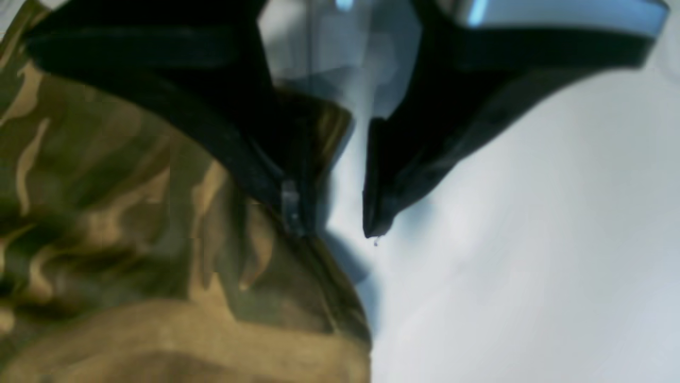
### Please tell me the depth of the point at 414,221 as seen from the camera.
154 millimetres

